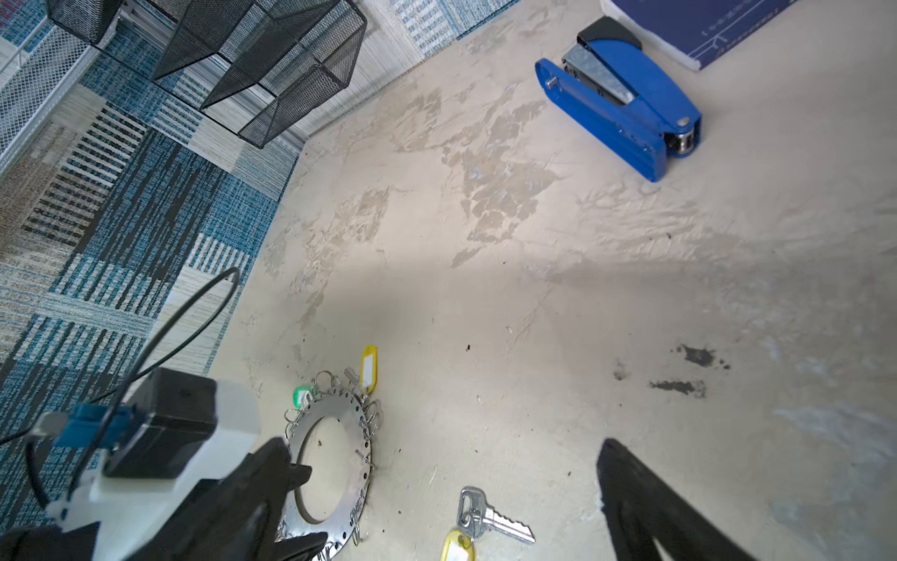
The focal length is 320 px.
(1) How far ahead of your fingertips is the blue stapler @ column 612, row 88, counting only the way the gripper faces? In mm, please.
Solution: 198 mm
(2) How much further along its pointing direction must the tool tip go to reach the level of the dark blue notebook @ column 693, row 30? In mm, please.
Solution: 208 mm
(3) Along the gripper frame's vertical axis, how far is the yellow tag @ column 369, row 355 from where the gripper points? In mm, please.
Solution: down 128 mm
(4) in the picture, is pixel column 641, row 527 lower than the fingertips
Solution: yes
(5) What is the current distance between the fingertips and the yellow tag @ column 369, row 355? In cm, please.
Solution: 24.7 cm
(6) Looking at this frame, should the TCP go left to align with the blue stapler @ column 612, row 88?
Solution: no
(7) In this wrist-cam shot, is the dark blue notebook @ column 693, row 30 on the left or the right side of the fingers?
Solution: right
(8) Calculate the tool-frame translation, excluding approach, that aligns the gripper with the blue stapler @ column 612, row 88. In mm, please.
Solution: right 125 mm, up 99 mm
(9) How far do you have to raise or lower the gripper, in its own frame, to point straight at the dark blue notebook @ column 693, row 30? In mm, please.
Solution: up 133 mm
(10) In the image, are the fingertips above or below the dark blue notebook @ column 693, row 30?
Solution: below
